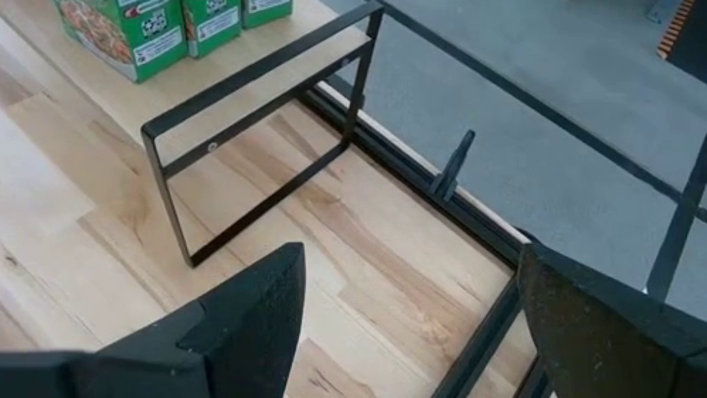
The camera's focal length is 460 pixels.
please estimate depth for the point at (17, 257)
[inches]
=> 14.9 inches, roughly.
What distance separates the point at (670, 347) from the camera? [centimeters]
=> Depth: 5.9 centimeters.
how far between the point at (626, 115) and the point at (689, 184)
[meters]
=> About 0.381 meters.
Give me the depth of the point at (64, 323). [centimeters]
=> The depth is 35.8 centimeters.
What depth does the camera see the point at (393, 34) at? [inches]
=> Looks like 76.0 inches.
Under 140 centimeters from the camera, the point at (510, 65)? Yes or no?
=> No
